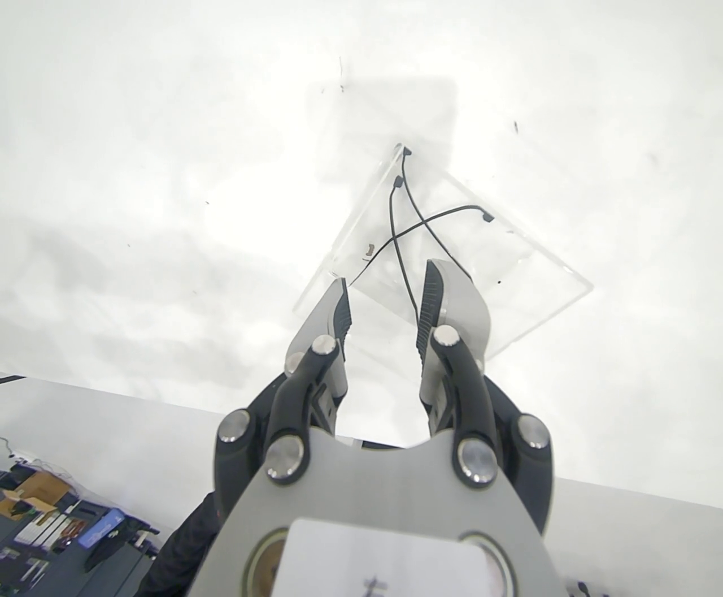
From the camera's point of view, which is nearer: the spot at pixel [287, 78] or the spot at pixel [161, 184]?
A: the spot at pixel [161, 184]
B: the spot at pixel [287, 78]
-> B: the spot at pixel [287, 78]
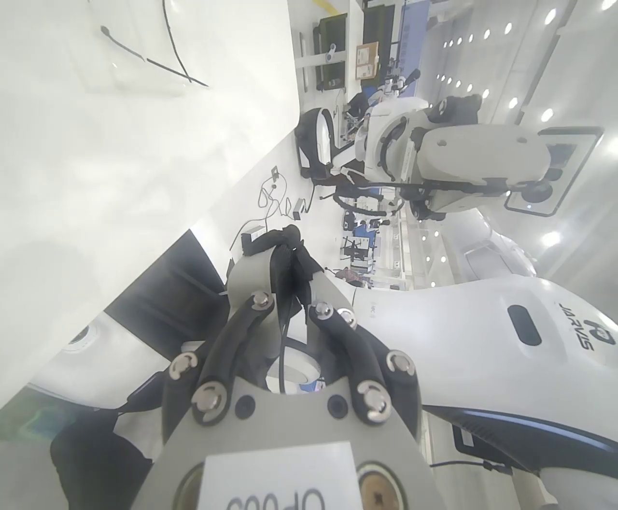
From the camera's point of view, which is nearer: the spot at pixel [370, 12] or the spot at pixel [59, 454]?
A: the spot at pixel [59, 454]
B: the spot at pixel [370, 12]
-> A: the spot at pixel [59, 454]
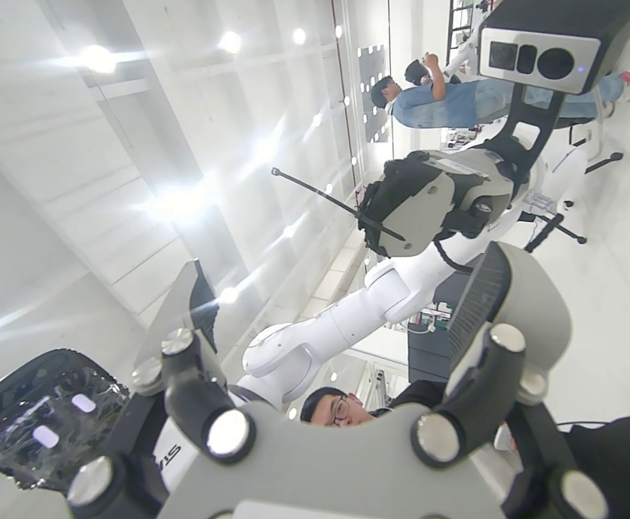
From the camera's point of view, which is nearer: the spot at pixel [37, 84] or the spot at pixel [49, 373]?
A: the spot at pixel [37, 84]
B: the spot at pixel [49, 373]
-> B: the spot at pixel [49, 373]
